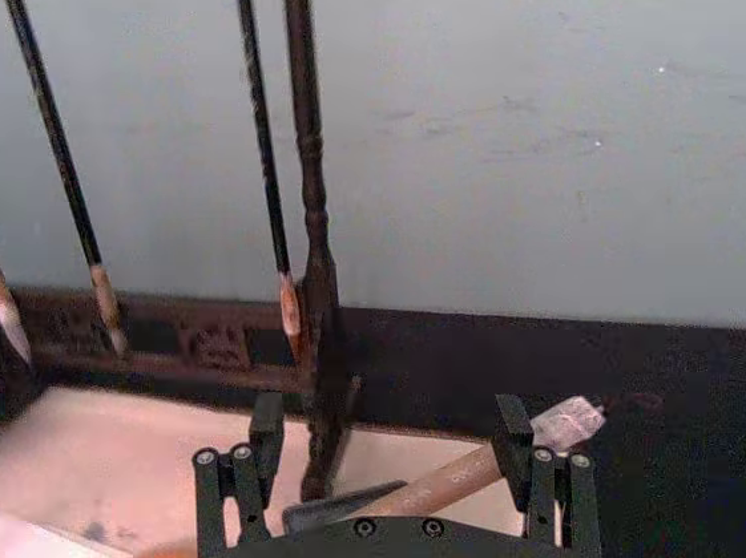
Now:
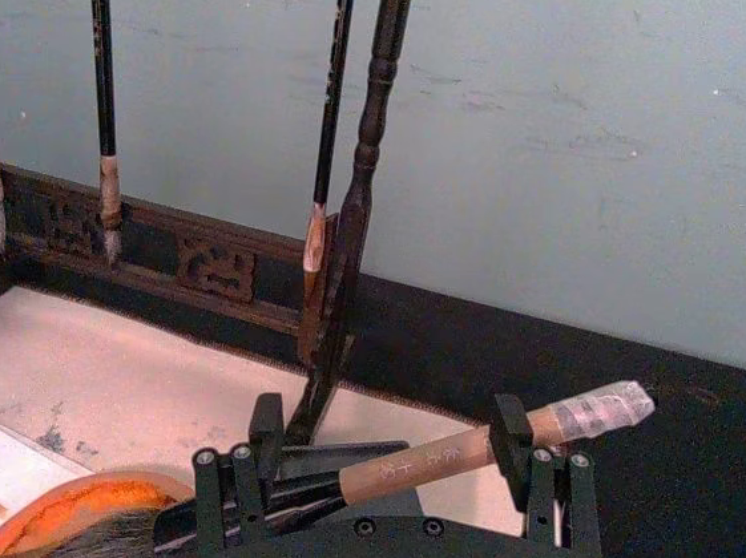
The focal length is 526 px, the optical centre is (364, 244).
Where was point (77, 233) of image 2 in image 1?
[89, 334]
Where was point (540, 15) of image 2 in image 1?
[472, 36]
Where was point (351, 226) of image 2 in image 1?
[318, 286]
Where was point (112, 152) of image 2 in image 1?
[98, 260]
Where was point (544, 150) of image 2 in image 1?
[509, 159]
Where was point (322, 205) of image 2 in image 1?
[286, 273]
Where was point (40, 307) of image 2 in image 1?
[71, 406]
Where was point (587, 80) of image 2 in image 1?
[532, 85]
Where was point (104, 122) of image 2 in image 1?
[84, 238]
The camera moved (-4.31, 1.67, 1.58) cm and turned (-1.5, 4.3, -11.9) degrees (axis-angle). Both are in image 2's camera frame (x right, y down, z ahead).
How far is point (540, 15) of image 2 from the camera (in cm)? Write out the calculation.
In image 1: (472, 36)
Lens distortion: small
Without the rotation = (472, 36) rotated by (1.5, -4.3, 11.9) degrees = (474, 46)
Parallax in x = 474 - 540 = -66 px
Pixels from centre = 474 - 364 = 110 px
Depth = (focal length * move right - pixels from centre * move ahead) / parallax = (526 * (-4.31) - 110 * 1.58) / (-66) = (-2267.06 - 173.8) / (-66) = -2440.86 / (-66) = 37.0 cm
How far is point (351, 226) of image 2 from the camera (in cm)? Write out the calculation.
In image 1: (318, 286)
Lens distortion: small
Without the rotation = (318, 286) rotated by (1.5, -4.3, 11.9) degrees = (272, 258)
Parallax in x = 272 - 351 = -79 px
Pixels from centre = 272 - 364 = -92 px
Depth = (focal length * move right - pixels from centre * move ahead) / parallax = (526 * (-4.31) - (-92) * 1.58) / (-79) = (-2267.06 - (-145.36)) / (-79) = -2121.7 / (-79) = 26.9 cm
